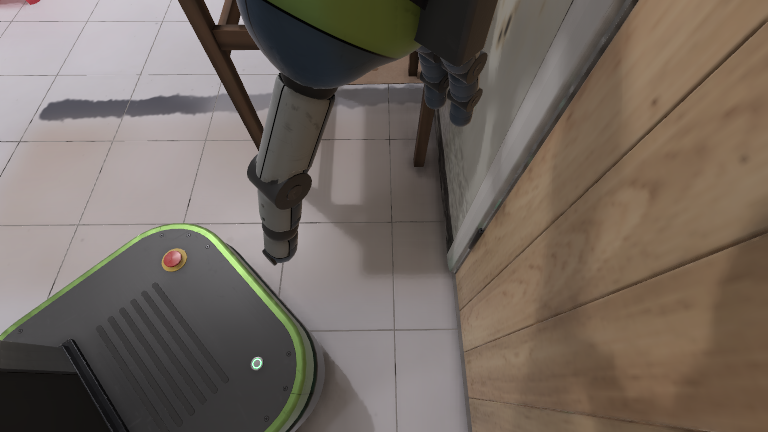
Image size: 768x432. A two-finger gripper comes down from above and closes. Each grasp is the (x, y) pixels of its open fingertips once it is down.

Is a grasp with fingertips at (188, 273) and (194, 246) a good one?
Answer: No

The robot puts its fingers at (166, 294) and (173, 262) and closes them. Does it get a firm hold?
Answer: No

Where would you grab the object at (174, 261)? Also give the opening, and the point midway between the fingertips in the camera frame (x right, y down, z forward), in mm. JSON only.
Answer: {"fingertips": [[163, 271], [184, 247]], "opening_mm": 56, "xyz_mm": [-410, 86, 675]}

